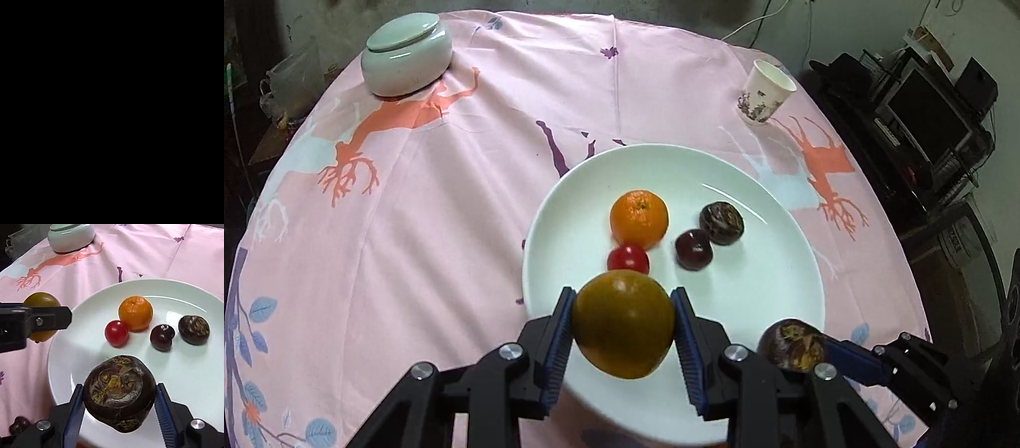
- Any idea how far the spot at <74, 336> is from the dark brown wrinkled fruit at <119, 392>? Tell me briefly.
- Just about 6.7 inches.
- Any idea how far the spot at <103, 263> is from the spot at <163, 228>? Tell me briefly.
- Just about 9.6 inches.
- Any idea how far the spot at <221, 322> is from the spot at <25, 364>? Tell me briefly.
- Just about 11.6 inches.
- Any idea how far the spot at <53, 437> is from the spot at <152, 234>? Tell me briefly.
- Just about 20.9 inches.
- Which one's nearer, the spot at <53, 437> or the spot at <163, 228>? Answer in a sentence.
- The spot at <53, 437> is nearer.
